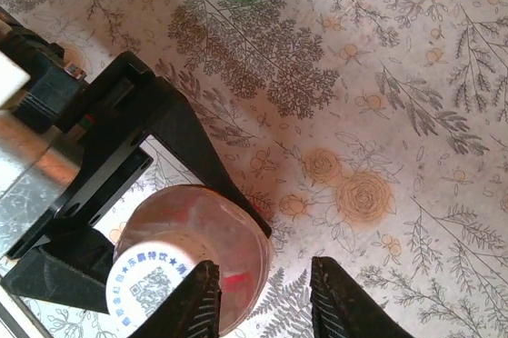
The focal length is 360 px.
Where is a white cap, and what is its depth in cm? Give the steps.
Position in the image: (151, 268)
Edges: (108, 307), (197, 236)
Span in pixels = sqrt((197 - 108)**2 + (307 - 236)**2) = 114 px
Real span ~ 3.1 cm
Depth = focal length * real span / span in pixels = 360 * 3.1 / 114 = 9.8 cm
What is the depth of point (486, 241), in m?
0.272
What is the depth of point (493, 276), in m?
0.270
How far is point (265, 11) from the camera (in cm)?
29.9
